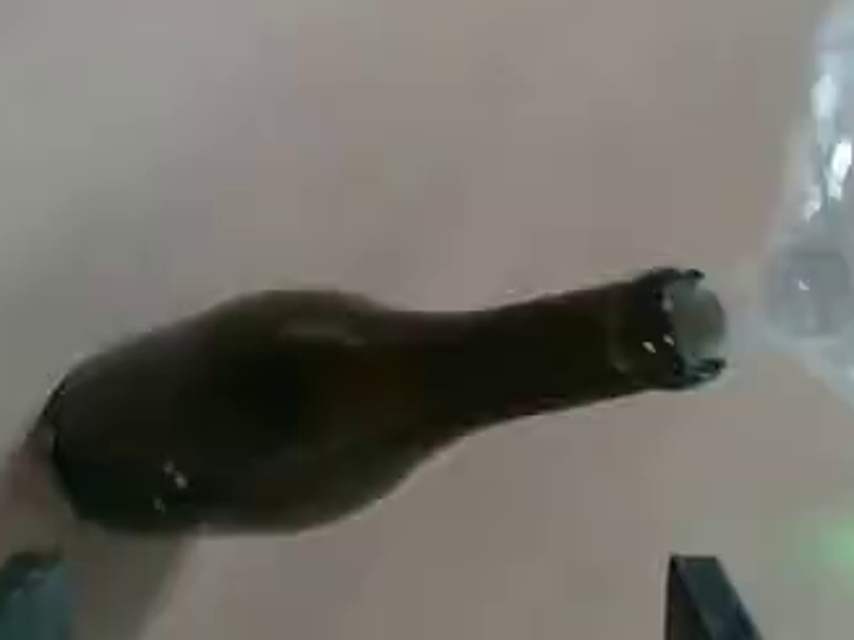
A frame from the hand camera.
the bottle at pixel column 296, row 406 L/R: Left
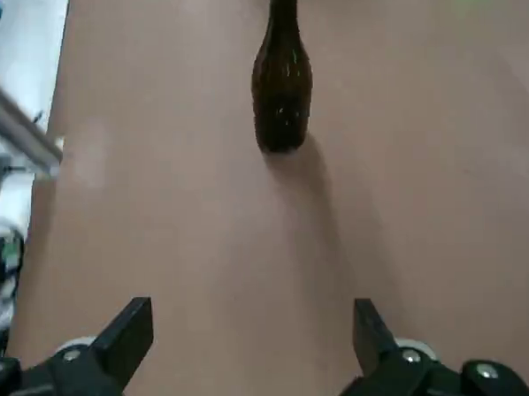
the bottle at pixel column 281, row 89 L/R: Right
